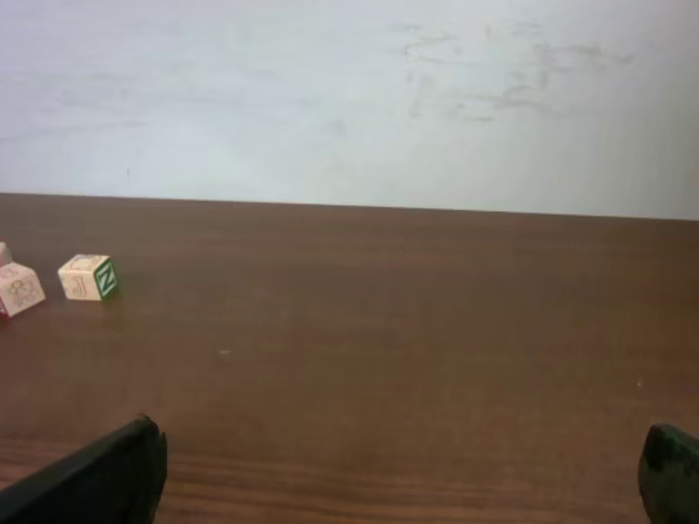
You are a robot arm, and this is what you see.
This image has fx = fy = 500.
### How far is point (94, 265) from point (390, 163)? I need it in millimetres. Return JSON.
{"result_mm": 331}

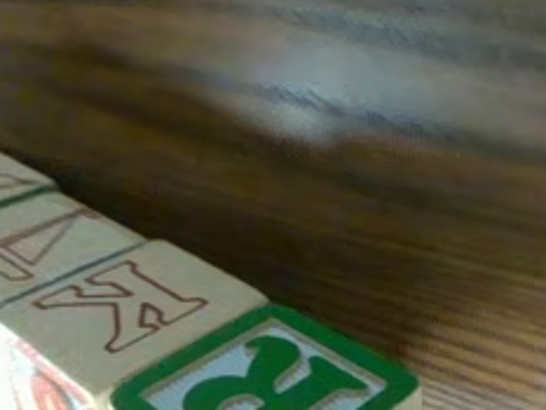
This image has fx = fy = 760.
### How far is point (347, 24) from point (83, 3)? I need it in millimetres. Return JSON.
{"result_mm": 55}

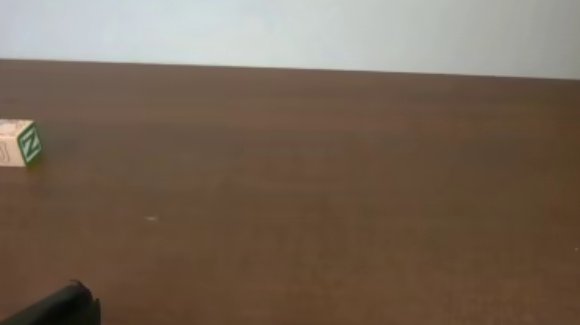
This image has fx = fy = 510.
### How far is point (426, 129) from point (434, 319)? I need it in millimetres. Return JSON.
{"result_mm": 235}

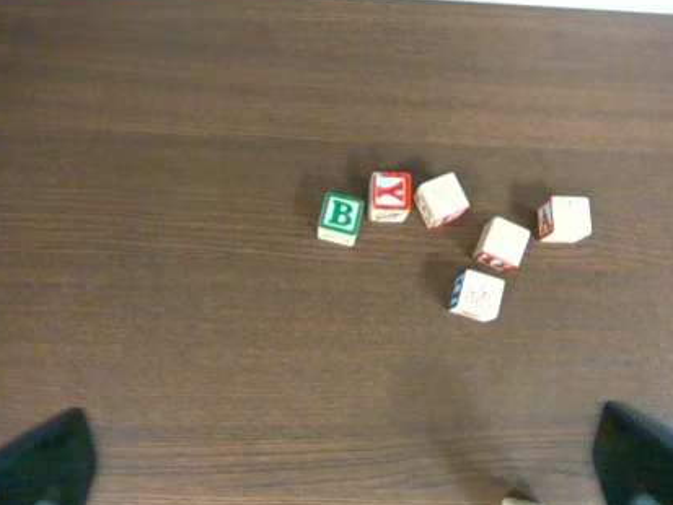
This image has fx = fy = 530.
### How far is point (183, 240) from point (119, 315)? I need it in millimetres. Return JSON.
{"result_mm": 75}

